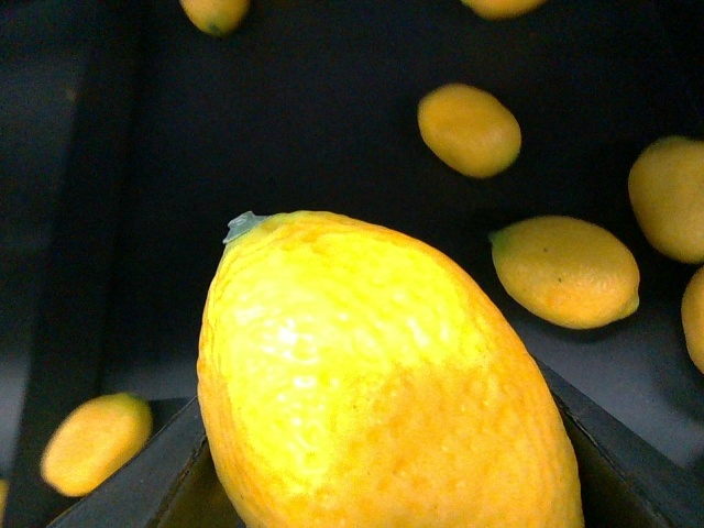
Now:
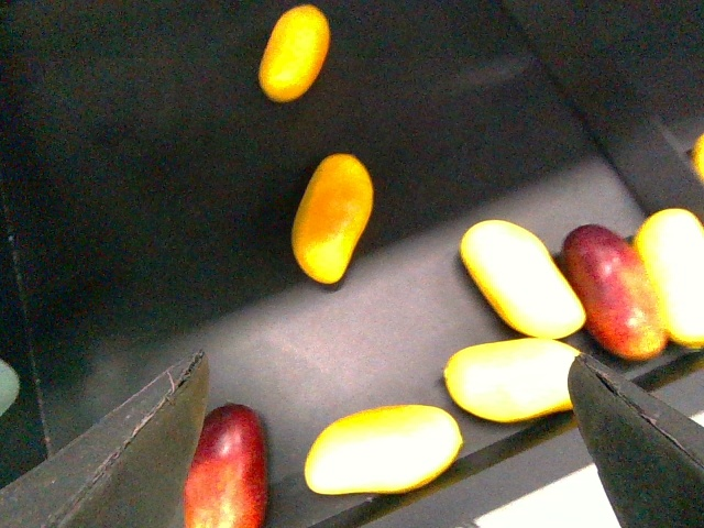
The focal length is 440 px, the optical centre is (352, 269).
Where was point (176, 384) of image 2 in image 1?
on the gripper
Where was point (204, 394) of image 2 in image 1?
on the gripper
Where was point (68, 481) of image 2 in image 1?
on the gripper
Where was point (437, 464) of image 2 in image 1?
out of view
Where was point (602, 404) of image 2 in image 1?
on the gripper
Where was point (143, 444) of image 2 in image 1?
on the gripper
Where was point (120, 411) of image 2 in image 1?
on the gripper
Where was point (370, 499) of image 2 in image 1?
out of view
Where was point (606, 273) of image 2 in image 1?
out of view
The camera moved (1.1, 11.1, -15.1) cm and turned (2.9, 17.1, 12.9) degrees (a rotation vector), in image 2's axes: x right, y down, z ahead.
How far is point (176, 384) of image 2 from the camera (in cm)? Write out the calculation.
Match in image 1: it moves with the camera, so can't triangulate
Depth by eye ≈ 8.3 cm
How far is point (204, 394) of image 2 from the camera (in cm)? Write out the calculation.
Match in image 1: it moves with the camera, so can't triangulate
Depth by eye ≈ 9.6 cm
